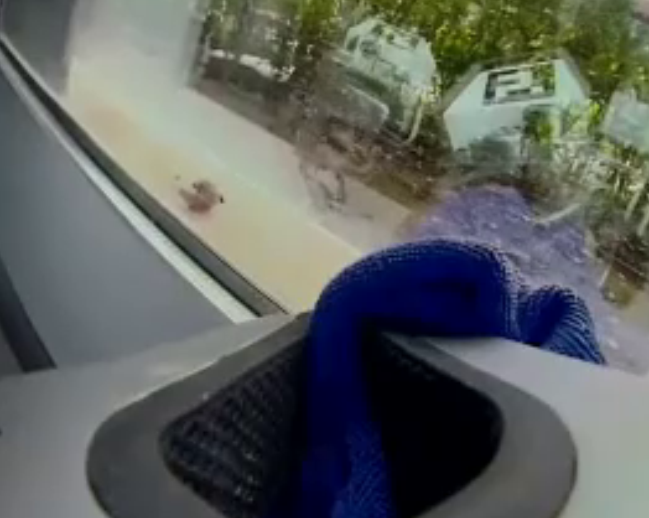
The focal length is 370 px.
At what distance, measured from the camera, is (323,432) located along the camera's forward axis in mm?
113

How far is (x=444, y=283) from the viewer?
3.73 inches

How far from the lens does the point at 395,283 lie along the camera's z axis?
9.7 cm

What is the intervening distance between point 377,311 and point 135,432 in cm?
6.2

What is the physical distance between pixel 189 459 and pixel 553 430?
63 mm

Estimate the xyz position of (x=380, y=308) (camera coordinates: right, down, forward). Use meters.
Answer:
(0.014, 0.013, 0.100)

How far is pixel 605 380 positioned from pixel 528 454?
2.8 cm

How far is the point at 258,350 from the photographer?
92mm

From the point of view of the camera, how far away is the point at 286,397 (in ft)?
0.33

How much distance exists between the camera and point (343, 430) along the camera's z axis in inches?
4.41

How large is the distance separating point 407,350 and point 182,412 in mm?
50

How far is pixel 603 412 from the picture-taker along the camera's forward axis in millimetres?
56

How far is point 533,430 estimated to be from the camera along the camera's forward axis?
0.06 meters

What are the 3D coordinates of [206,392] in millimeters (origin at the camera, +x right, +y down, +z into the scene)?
(-22, 26, 71)

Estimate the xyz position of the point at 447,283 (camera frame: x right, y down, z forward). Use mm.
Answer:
(31, 7, 94)

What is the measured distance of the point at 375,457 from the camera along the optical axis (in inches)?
4.31
